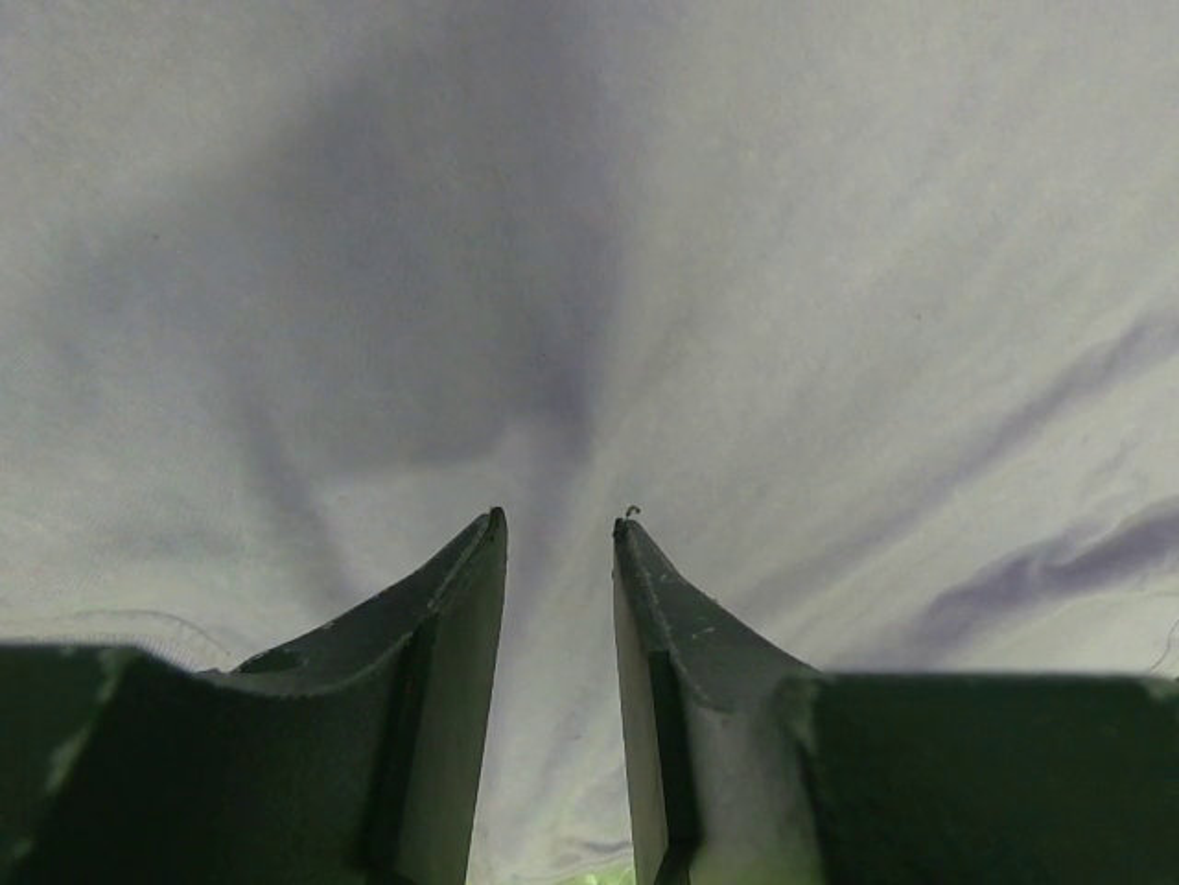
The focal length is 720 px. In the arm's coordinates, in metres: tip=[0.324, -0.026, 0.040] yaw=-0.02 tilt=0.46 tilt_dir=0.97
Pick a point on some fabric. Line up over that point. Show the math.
Fabric: pixel (804, 277)
Spot straight below the gripper: (529, 458)
Offset right in the picture ≈ 0.068 m
Offset up in the picture ≈ 0.040 m
Picture right, in the arm's axes = (cos(yaw), sin(yaw)) = (cos(-0.02), sin(-0.02)) = (1.000, -0.020)
Picture up, in the arm's axes = (-sin(yaw), cos(yaw)) = (0.020, 1.000)
Move = offset right × picture right + offset up × picture up = 0.068 × (1.000, -0.020) + 0.040 × (0.020, 1.000) = (0.069, 0.039) m
Target = tip + move = (0.324, -0.026) + (0.069, 0.039) = (0.393, 0.013) m
Length of the move = √(0.069² + 0.039²) = 0.079 m
Lined up before the move (within 0.02 m)? 0.079 ≥ 0.02, so no
